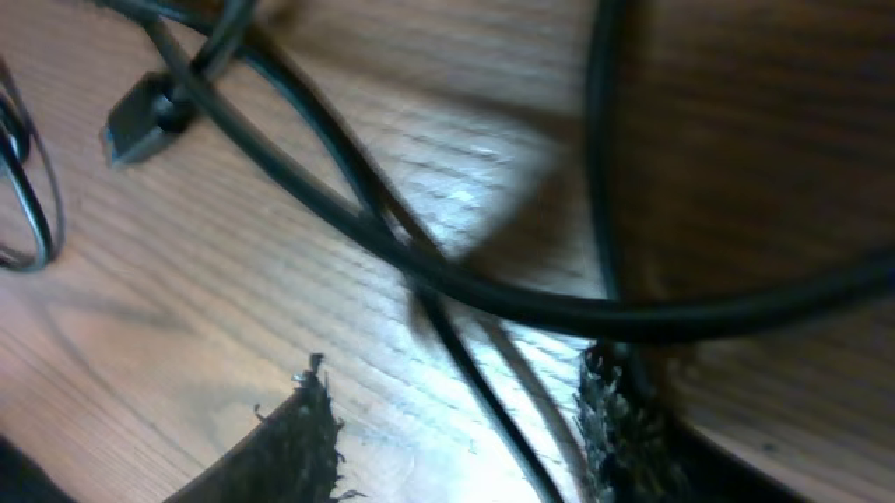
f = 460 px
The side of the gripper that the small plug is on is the left.
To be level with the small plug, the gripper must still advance 4.5 centimetres.
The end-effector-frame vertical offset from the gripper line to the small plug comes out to 5.4 centimetres up.
